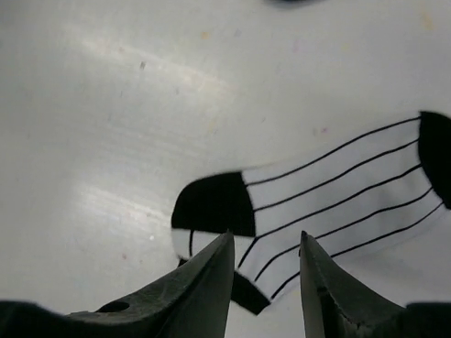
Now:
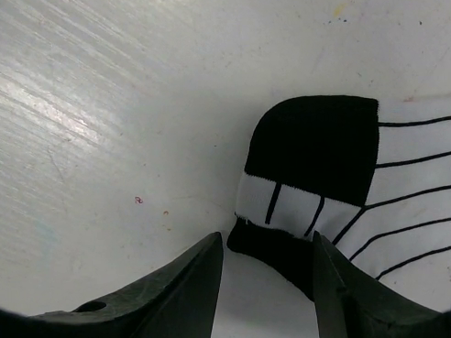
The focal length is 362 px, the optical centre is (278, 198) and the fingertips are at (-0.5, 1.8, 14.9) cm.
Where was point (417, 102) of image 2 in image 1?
[268, 165]
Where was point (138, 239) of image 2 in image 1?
[127, 280]
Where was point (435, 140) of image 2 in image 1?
[292, 185]
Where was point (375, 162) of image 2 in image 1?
[252, 208]
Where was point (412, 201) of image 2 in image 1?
[290, 227]
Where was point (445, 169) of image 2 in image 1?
[306, 202]
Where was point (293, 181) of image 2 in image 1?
[203, 227]
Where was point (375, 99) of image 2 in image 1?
[238, 171]
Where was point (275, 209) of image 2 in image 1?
[192, 246]
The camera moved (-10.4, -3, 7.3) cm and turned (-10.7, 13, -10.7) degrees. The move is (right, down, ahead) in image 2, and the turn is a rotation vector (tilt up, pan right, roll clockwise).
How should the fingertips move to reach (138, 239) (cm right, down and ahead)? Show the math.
Match in image 1: (127, 280)
Lens distortion: small
Corrected for the turn = (127, 280) rotated by (10.7, -13, 10.7) degrees = (15, 177)
Shift in x = 15 - 138 = -123 px
Pixels from centre = 15 - 278 = -263 px
Depth = (focal length * move right - pixels from centre * move ahead) / shift = (362 * (-10.4) - (-263) * 7.3) / (-123) = (-3764.8 - (-1919.9)) / (-123) = -1844.9 / (-123) = 15.0 cm
Right of the camera = (x - centre x) * depth / focal length = (138 - 278) * 15.0 / 362 = -5.8 cm
Down from the camera = (y - centre y) * depth / focal length = (239 - 198) * 15.0 / 362 = 1.7 cm
From the fingertips = (right, down, depth) - fingertips = (-5.8, 1.7, 15.0) - (-0.5, 1.8, 14.9) = (-5.3, -0.1, 0.1) cm
Between the fingers? no
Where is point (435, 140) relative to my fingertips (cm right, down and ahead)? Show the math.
Match in image 1: (292, 185)
Lens distortion: small
Corrected for the turn = (292, 185) rotated by (10.7, -13, 10.7) degrees = (217, 110)
Shift in x = 217 - 435 = -218 px
Pixels from centre = 217 - 278 = -61 px
Depth = (focal length * move right - pixels from centre * move ahead) / shift = (362 * (-10.4) - (-61) * 7.3) / (-218) = (-3764.8 - (-445.3)) / (-218) = -3319.5 / (-218) = 15.2 cm
Right of the camera = (x - centre x) * depth / focal length = (435 - 278) * 15.2 / 362 = 6.6 cm
Down from the camera = (y - centre y) * depth / focal length = (140 - 198) * 15.2 / 362 = -2.4 cm
From the fingertips = (right, down, depth) - fingertips = (6.6, -2.4, 15.2) - (-0.5, 1.8, 14.9) = (7.1, -4.2, 0.3) cm
Between the fingers? no
